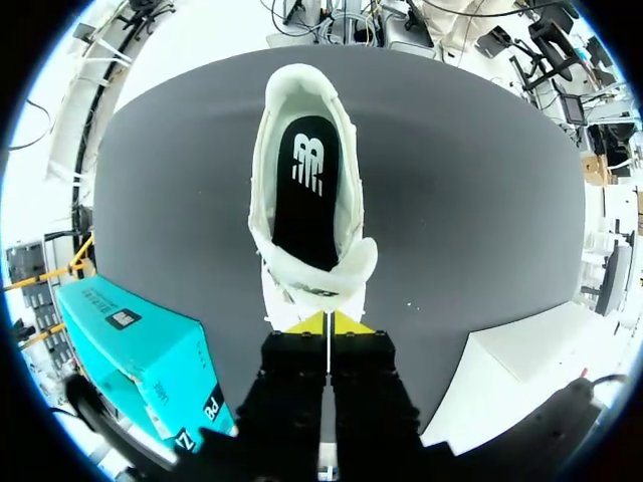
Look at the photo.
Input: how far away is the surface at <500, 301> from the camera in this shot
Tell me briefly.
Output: 9.2 inches or so.
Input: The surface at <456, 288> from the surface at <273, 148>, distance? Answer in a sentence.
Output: It comes to 10.7 inches.
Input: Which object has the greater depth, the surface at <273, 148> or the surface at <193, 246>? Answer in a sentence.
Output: The surface at <193, 246> is further away.
